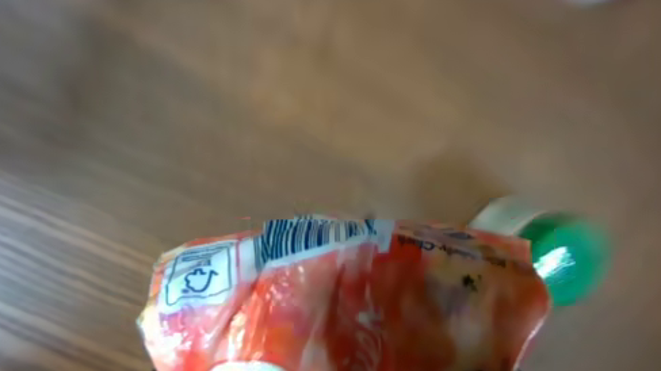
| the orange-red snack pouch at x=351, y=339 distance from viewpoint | 6.5 cm |
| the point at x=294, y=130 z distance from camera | 33.8 cm |
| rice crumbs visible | NO |
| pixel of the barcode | x=309, y=236 |
